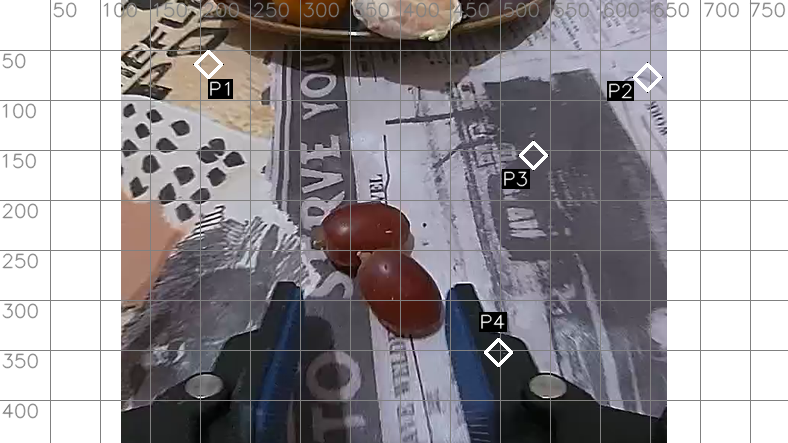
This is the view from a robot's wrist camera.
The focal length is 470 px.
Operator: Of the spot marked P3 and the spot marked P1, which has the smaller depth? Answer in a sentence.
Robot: The spot marked P3 is nearer.
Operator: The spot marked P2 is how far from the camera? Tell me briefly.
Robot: Roughly 7.2 inches.
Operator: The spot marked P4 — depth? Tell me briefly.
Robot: Close to 3.7 inches.
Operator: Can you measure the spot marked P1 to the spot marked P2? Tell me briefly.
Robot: Looks like 8.3 inches.
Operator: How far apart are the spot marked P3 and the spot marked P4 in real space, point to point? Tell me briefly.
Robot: Roughly 3.8 inches in a straight line.
